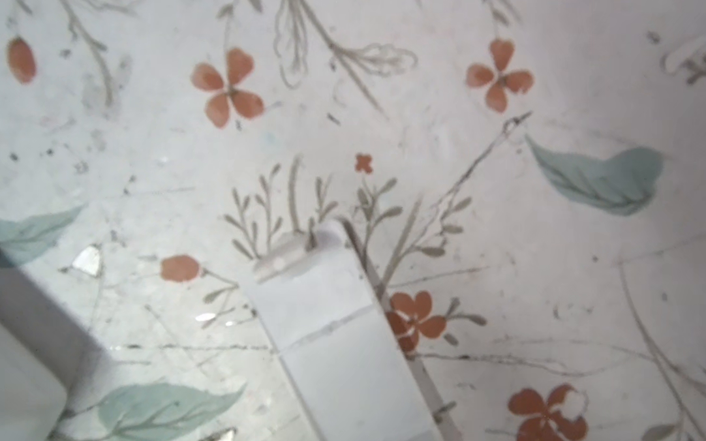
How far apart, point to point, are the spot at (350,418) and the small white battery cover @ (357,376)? approx. 0.9 centimetres
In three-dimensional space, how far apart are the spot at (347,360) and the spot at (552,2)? approx. 8.0 centimetres
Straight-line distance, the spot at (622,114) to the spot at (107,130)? approx. 10.5 centimetres
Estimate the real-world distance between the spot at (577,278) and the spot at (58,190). approx. 10.9 centimetres
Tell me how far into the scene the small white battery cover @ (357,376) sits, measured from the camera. approx. 9.1 centimetres
